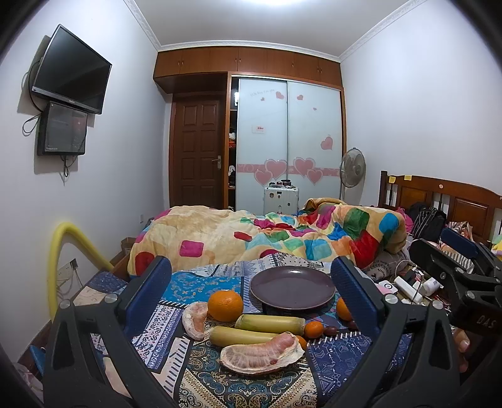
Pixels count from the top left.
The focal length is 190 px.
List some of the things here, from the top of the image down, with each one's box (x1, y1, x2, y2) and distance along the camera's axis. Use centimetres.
1. electric fan: [339, 148, 366, 199]; 180.6 cm
2. silver suitcase: [264, 182, 299, 215]; 196.6 cm
3. colorful patchwork blanket: [128, 198, 406, 276]; 101.4 cm
4. dark round plate: [250, 266, 335, 310]; 41.6 cm
5. orange fruit: [207, 290, 243, 322]; 30.1 cm
6. orange fruit: [336, 298, 353, 321]; 28.5 cm
7. peeled pomelo segment: [182, 302, 208, 341]; 29.3 cm
8. green sugarcane piece: [234, 314, 306, 336]; 27.3 cm
9. orange fruit: [304, 321, 324, 339]; 25.2 cm
10. green sugarcane piece: [209, 326, 277, 347]; 24.0 cm
11. peeled pomelo segment: [220, 332, 304, 375]; 20.4 cm

